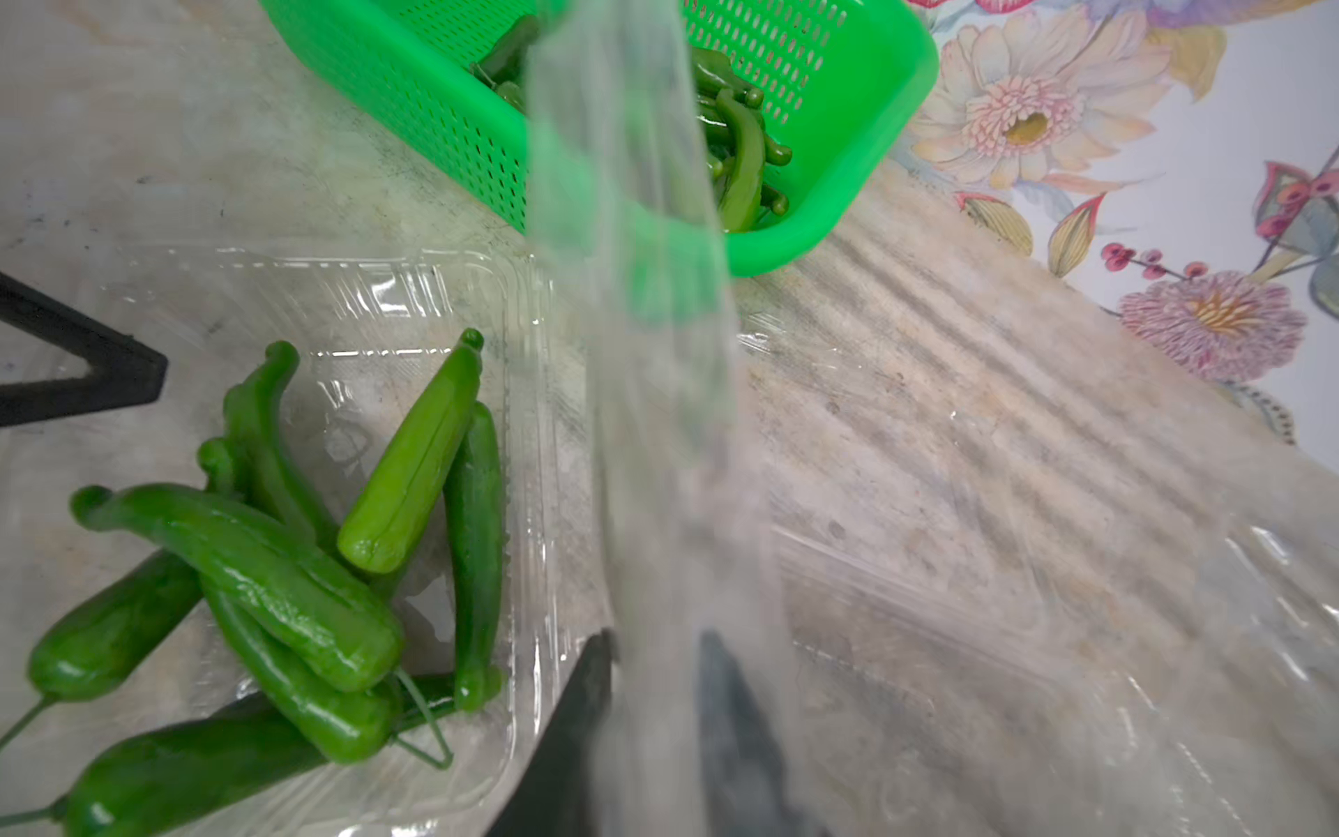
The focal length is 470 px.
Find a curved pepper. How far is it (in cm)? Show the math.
Pixel: (304, 597)
Endpoints: (126, 489), (398, 663)
Apparent span = √((398 - 126)² + (663 - 489)²) = 323 px
Real span ≈ 8.6 cm
Depth = focal length · real span / apparent span = 470 · 8.6 / 323 = 12.5 cm
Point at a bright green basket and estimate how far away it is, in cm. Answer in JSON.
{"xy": [844, 62], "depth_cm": 29.8}
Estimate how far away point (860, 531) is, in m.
0.240
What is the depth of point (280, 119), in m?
0.272
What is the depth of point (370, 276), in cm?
24.2
